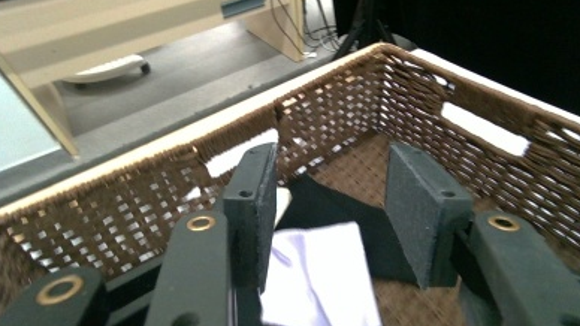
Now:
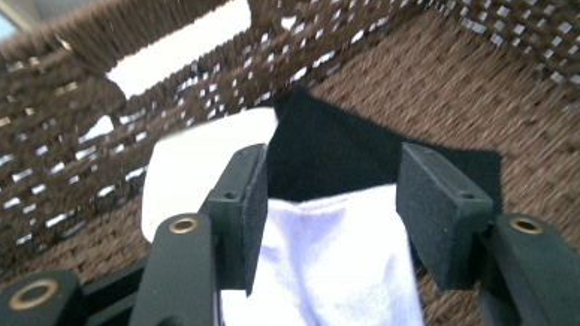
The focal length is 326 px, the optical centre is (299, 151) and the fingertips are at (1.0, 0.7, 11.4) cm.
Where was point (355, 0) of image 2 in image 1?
[334, 129]
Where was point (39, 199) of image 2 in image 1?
[151, 235]
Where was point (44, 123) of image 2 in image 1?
[170, 188]
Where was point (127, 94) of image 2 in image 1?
[212, 176]
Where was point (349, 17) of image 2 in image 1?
[331, 137]
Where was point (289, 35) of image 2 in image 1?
[297, 147]
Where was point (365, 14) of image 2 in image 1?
[341, 136]
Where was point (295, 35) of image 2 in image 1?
[300, 147]
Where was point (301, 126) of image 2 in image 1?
[305, 194]
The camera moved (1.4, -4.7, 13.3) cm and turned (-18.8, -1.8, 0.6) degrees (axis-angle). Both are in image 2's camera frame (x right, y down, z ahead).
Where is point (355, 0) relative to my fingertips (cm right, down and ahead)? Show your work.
In image 1: (334, 129)
Lens distortion: small
With the camera's turn undone = (334, 129) rotated by (18.8, 1.8, -0.6) degrees = (347, 14)
Shift in y = 14 - 0 = 14 px
Pixels from centre = 14 - 151 = -137 px
Depth = (focal length · move down - pixels from centre · move ahead) / shift = (326 · (-4.7) - (-137) · 13.3) / 14 = (-1532.2 - (-1822.1)) / 14 = 289.9 / 14 = 20.7 cm
Right of the camera = (x - centre x) · depth / focal length = (355 - 299) · 20.7 / 326 = 3.6 cm
Down from the camera = (y - centre y) · depth / focal length = (0 - 151) · 20.7 / 326 = -9.6 cm
From the fingertips = (right, down, depth) - fingertips = (3.6, -9.6, 20.7) - (1.0, 0.7, 11.4) = (2.6, -10.3, 9.3) cm
Between the fingers? no
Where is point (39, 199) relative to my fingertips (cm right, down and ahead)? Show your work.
In image 1: (151, 235)
Lens distortion: small
With the camera's turn undone = (151, 235) rotated by (18.8, 1.8, -0.6) degrees = (168, 127)
Shift in x = 168 - 39 = 129 px
Pixels from centre = 168 - 299 = -131 px
Depth = (focal length · move right - pixels from centre · move ahead) / shift = (326 · 1.4 - (-131) · 13.3) / 129 = (456.4 - (-1742.3)) / 129 = 2198.7 / 129 = 17.0 cm
Right of the camera ≈ -13.7 cm
Down from the camera ≈ 2.6 cm
From the fingertips = (right, down, depth) - fingertips = (-13.7, 2.6, 17.0) - (1.0, 0.7, 11.4) = (-14.7, 1.9, 5.6) cm
Between the fingers? no
